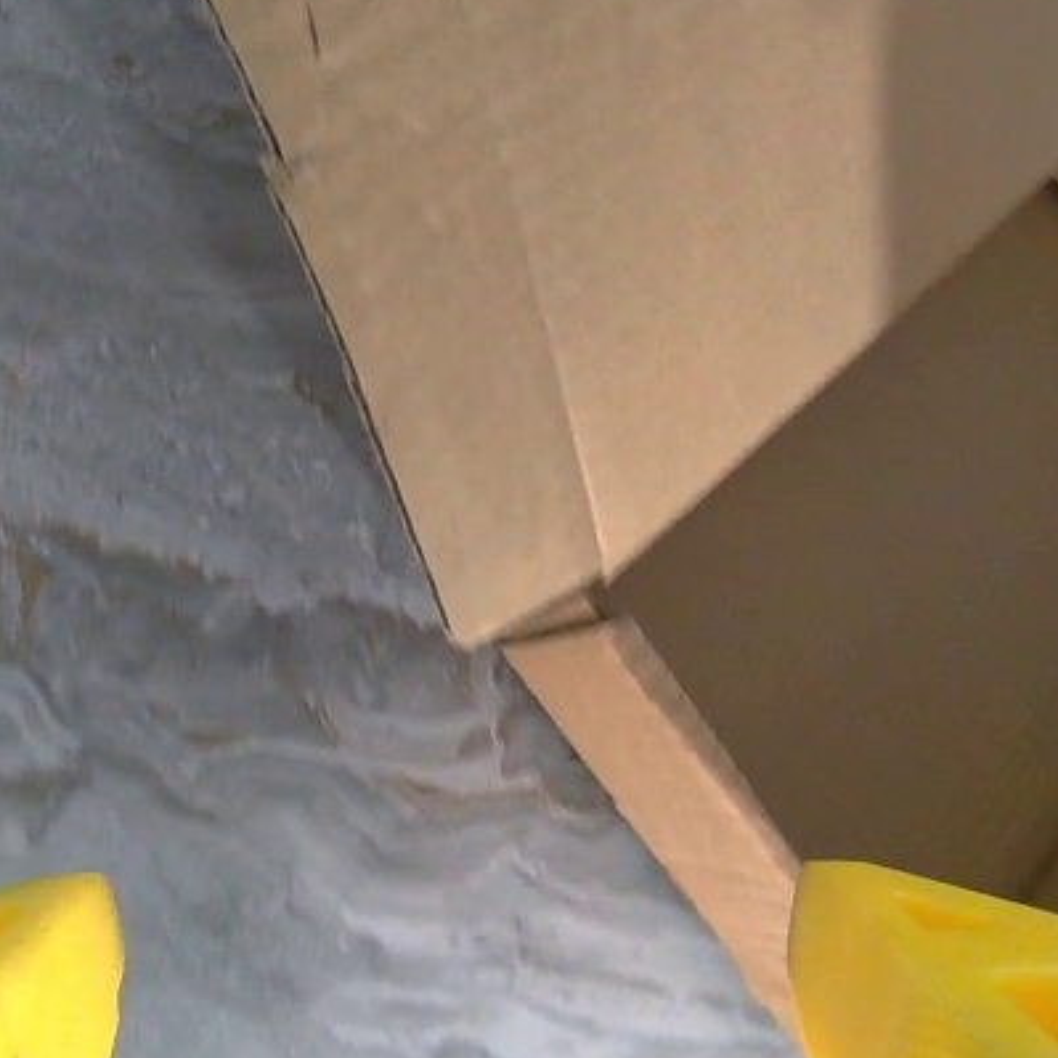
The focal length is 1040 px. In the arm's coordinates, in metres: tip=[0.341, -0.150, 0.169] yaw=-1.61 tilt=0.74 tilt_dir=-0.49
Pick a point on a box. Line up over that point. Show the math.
Box: pixel (783, 412)
Going straight down, the gripper lands at: (197, 820)
Gap right in the image ~ 0.118 m
Gap up in the image ~ 0.091 m
Image right, in the arm's axes = (cos(yaw), sin(yaw)) = (cos(-1.61), sin(-1.61)) = (-0.039, -0.999)
Image up, in the arm's axes = (-sin(yaw), cos(yaw)) = (0.999, -0.039)
Move = gap right * image right + gap up * image up = 0.118 * (-0.039, -0.999) + 0.091 * (0.999, -0.039) = (0.086, -0.121) m
New position = tip + move = (0.341, -0.150) + (0.086, -0.121) = (0.427, -0.271) m
Distance to move = sqrt(0.086**2 + (-0.121)**2) = 0.148 m
Lined up already (within 0.02 m)? 0.148 >= 0.02, so no
